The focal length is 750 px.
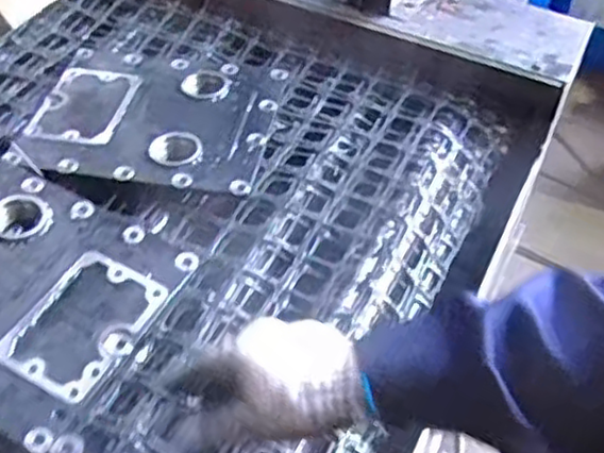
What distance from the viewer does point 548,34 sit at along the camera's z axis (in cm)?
84.7

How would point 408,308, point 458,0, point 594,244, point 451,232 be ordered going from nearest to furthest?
point 408,308, point 451,232, point 458,0, point 594,244

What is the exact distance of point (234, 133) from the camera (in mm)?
763

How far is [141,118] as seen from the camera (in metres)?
0.783

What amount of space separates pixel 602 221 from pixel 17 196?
4.881ft

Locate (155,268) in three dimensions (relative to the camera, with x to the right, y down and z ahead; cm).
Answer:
(-12.8, 3.7, 65.6)

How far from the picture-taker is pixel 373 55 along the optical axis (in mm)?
882

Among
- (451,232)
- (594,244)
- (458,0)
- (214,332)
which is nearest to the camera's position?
(214,332)

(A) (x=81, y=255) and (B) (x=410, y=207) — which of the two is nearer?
(A) (x=81, y=255)

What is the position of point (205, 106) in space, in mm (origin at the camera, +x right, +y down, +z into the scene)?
(-102, -126, 798)

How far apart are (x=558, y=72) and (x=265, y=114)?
0.316 meters

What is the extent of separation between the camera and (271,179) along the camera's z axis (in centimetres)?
75.7

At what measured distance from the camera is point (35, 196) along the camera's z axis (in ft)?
2.290

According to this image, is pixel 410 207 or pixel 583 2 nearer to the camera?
pixel 410 207

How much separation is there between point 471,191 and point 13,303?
1.575 feet

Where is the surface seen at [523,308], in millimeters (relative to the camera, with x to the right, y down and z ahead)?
(117, 43, 395)

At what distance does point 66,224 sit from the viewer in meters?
0.679

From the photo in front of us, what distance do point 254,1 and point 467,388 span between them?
0.619 meters

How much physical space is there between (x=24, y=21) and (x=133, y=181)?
0.311 metres

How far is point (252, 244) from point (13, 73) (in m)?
0.373

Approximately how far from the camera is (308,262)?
27.49 inches

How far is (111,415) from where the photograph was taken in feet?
1.898

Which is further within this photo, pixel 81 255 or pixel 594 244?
pixel 594 244
